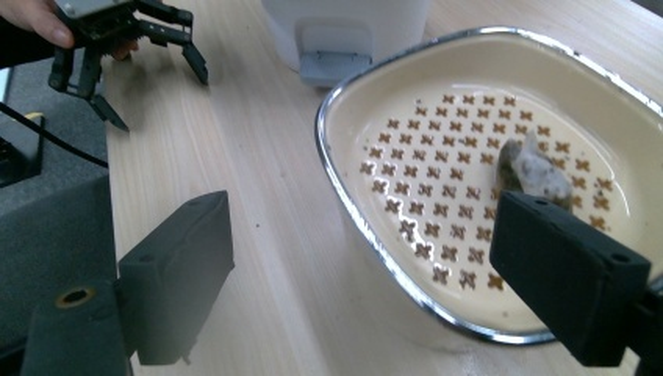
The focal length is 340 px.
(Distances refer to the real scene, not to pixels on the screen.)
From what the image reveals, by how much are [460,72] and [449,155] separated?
5.5 centimetres

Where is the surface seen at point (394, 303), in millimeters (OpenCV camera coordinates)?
(42, 76, 223)

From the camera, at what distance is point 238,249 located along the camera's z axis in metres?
0.27

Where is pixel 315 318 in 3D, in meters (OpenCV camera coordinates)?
(-0.011, 0.092, 0.237)

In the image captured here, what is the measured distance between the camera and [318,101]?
1.146 ft

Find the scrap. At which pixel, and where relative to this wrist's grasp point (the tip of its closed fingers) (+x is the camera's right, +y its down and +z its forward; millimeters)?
(537, 171), offset (77, -13, 28)

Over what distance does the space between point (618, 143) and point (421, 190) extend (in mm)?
96

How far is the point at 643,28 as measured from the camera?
1.204 ft

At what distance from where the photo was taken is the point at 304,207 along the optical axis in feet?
0.93

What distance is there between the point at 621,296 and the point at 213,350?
0.23m

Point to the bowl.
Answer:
[407,259]

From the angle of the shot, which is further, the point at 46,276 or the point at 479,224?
the point at 46,276

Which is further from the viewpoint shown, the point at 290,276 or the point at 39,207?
the point at 39,207

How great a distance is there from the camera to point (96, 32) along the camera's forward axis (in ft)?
1.02

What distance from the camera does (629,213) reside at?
0.15 metres

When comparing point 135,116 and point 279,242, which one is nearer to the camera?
point 279,242

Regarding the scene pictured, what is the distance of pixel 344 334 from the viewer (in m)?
0.23

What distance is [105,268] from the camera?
1.137 feet

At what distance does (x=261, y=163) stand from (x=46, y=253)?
0.835 feet
